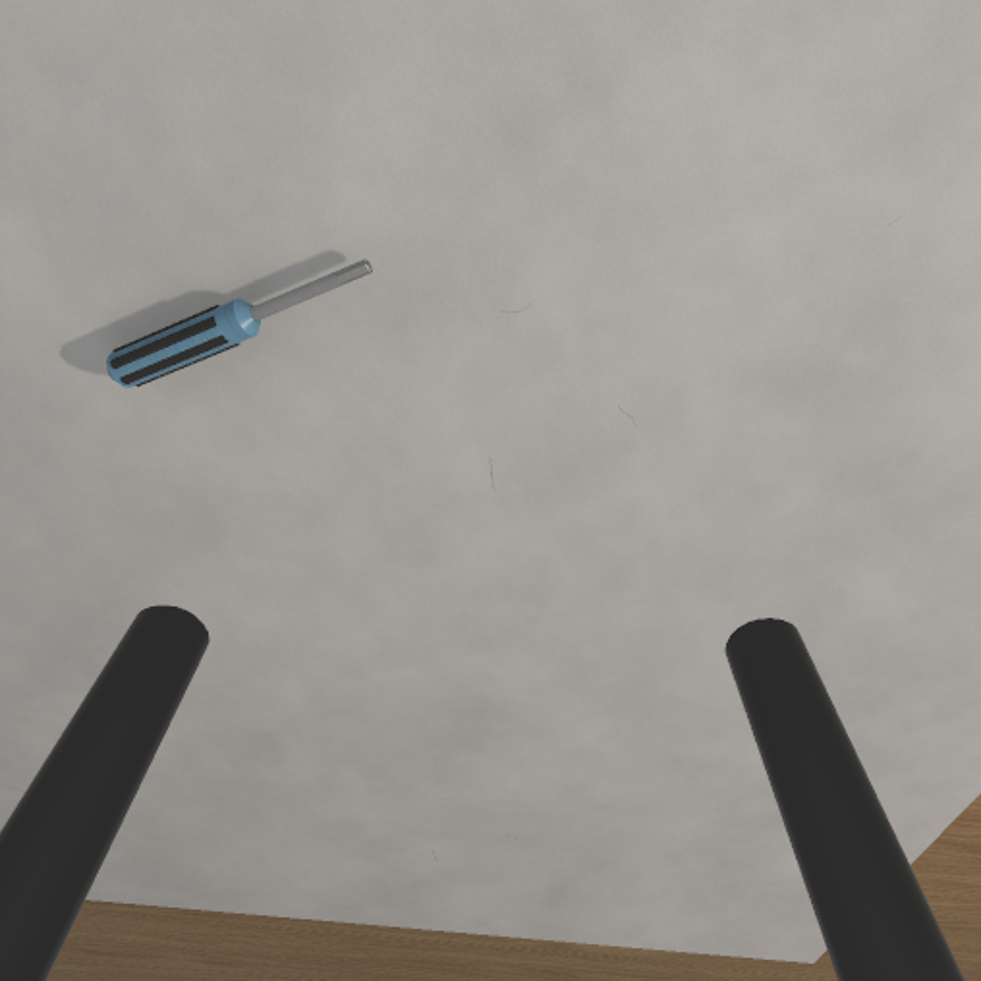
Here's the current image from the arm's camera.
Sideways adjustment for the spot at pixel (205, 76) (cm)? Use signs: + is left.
+7
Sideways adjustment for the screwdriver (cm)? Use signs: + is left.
+8
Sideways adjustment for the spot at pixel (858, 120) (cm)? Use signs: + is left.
-10
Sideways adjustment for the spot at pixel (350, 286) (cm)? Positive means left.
+4
